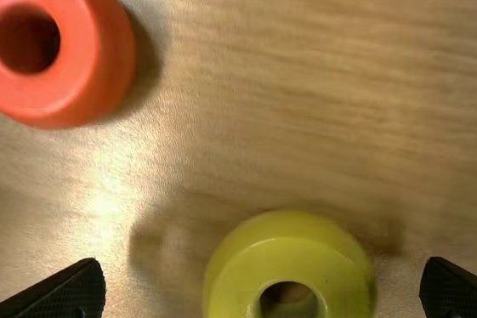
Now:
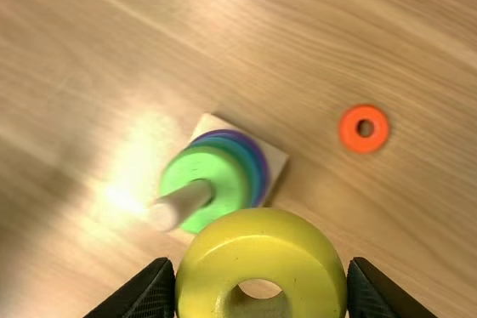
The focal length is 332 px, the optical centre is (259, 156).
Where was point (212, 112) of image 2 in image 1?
out of view
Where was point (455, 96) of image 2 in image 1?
out of view
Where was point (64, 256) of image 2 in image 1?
out of view
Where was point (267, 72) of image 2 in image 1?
out of view
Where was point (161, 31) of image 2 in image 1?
out of view
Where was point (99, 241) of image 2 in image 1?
out of view
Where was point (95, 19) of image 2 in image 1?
out of view
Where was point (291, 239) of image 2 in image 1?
moved
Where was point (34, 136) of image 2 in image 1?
out of view
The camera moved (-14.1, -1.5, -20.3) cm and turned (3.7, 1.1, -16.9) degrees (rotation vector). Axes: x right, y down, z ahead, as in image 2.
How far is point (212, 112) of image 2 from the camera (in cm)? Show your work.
Same point in image 1: out of view, so can't triangulate
Depth by eye: about 31.1 cm
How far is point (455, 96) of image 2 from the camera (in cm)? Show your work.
Same point in image 1: out of view, so can't triangulate
Depth by eye: about 29.9 cm
